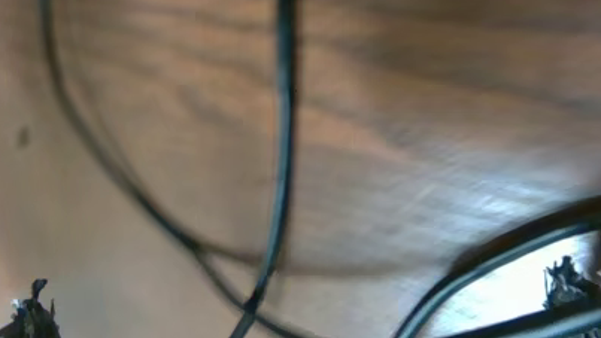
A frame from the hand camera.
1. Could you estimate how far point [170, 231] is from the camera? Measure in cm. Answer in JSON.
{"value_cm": 22}
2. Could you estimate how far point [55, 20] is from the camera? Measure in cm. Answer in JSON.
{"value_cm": 24}
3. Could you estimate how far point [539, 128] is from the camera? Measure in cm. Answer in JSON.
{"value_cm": 10}
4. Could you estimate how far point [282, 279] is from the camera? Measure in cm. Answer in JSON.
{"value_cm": 17}
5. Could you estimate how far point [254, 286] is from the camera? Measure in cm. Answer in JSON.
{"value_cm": 18}
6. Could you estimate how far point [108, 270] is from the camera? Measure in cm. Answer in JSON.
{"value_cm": 28}
